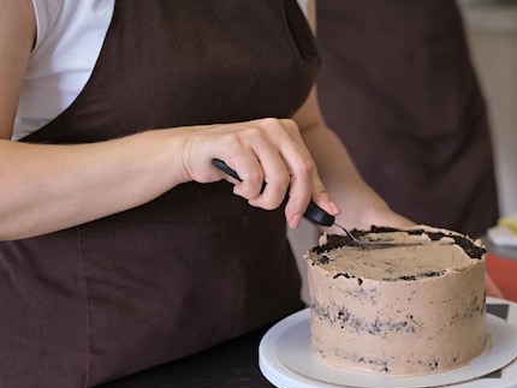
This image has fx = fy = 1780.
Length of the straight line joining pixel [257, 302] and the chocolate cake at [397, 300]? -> I'd say 0.33 meters.
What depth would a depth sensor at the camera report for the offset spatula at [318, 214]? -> 1.66 meters or so.
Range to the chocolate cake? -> Its depth is about 1.57 meters.
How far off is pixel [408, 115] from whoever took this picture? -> About 3.15 meters.
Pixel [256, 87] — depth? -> Roughly 1.81 meters.
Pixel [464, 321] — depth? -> The depth is 1.61 meters.
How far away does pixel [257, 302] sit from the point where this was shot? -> It's 1.86 meters away.
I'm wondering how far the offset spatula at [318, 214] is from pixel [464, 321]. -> Roughly 0.18 meters.
